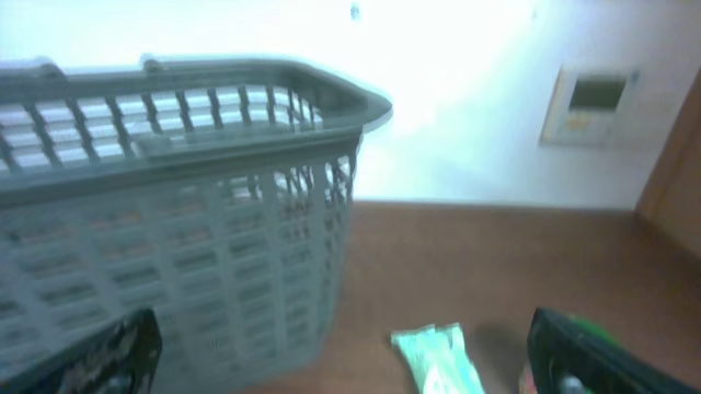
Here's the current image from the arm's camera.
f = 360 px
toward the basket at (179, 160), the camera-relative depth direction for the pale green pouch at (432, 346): closer
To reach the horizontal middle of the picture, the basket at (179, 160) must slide right.
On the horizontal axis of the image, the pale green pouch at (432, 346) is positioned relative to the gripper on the right.
